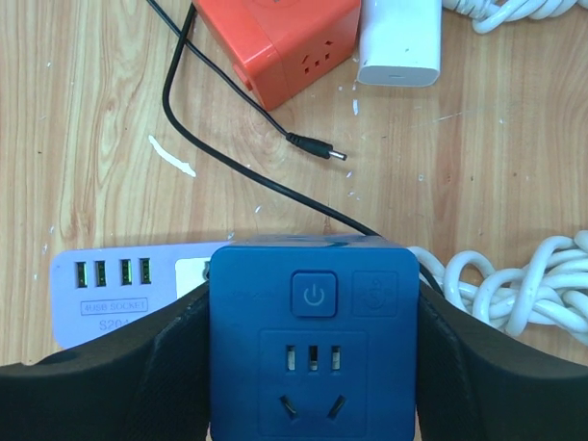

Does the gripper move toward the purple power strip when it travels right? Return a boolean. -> False
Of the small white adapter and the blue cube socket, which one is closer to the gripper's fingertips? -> The blue cube socket
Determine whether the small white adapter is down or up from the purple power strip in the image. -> Up
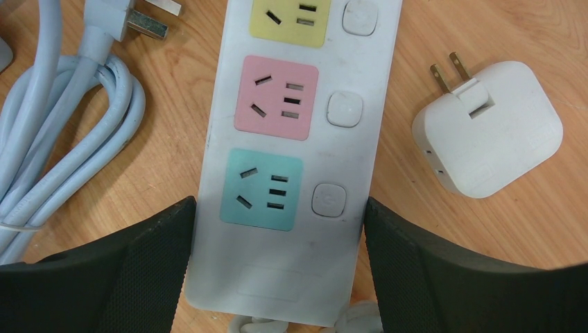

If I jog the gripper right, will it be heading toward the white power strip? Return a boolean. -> True
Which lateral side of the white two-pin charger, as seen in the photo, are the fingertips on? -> Left
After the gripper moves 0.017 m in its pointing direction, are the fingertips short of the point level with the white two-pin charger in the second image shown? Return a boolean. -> True
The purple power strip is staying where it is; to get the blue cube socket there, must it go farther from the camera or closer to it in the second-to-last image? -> Farther
